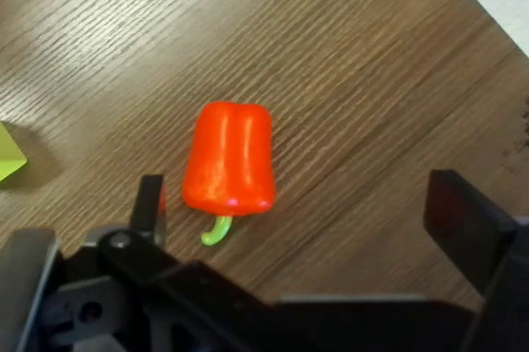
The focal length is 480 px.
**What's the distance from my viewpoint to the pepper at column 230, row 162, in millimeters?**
243 mm

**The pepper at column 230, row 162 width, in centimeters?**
4.6 cm

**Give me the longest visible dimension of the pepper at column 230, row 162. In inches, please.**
2.6 in

